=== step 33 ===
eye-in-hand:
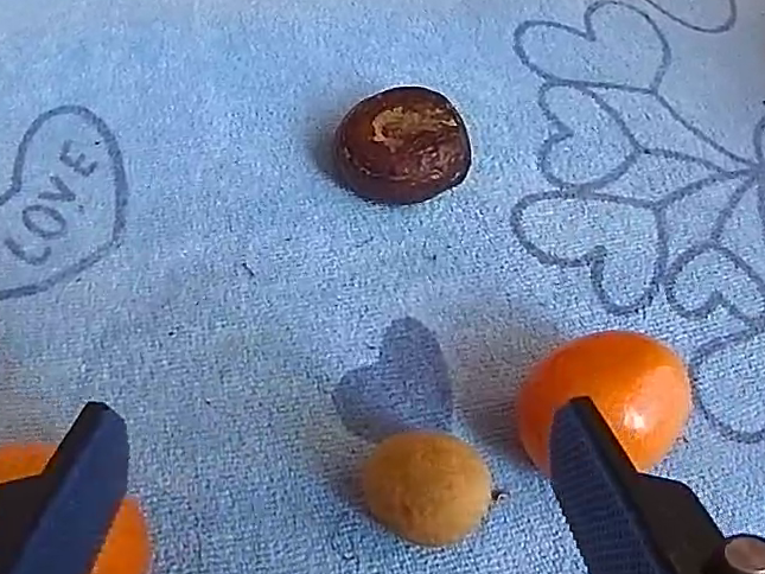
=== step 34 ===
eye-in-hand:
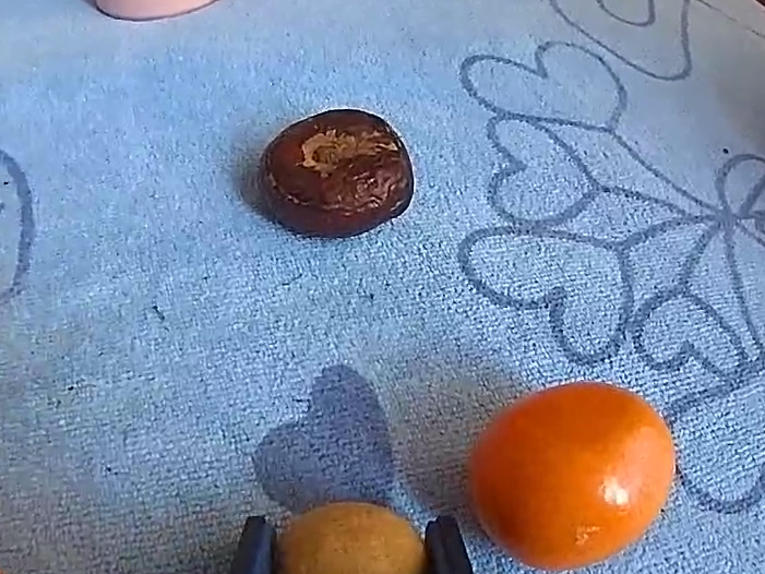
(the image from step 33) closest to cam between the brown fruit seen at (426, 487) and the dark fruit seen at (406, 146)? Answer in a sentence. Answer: Looking at the brown fruit seen at (426, 487) and the dark fruit seen at (406, 146), the camera sits closer to the brown fruit.
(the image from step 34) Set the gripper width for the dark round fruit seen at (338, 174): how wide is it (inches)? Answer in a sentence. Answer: The true width of the dark round fruit seen at (338, 174) is 1.6 in.
